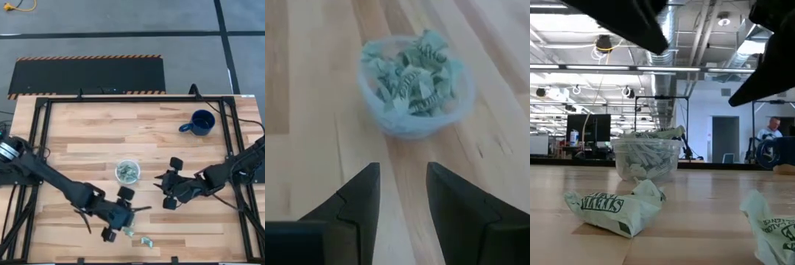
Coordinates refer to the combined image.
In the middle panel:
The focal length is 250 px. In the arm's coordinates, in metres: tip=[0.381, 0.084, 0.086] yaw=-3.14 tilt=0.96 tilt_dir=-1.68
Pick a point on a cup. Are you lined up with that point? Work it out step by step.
Cup: pixel (414, 86)
Spot straight below the gripper: (372, 225)
Gap right in the picture ~ 0.022 m
Gap up in the picture ~ 0.093 m
Picture right, in the arm's axes = (cos(yaw), sin(yaw)) = (cos(-3.14), sin(-3.14)) = (-1.000, -0.002)
Picture up, in the arm's axes = (-sin(yaw), cos(yaw)) = (0.002, -1.000)
Move = gap right * picture right + gap up * picture up = 0.022 * (-1.000, -0.002) + 0.093 * (0.002, -1.000) = (-0.022, -0.093) m
Goal = tip + move = (0.381, 0.084) + (-0.022, -0.093) = (0.359, -0.009) m
Distance to move = sqrt((-0.022)**2 + (-0.093)**2) = 0.096 m
Lined up (within 0.02 m)? 0.096 >= 0.02, so no
